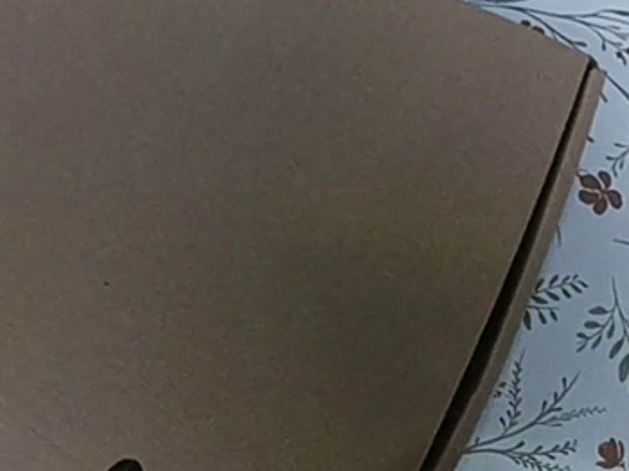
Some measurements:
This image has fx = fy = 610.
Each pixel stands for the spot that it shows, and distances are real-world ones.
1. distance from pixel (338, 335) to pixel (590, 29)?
0.183 m.
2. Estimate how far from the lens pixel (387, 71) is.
0.182 m.
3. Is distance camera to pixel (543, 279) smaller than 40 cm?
Yep.
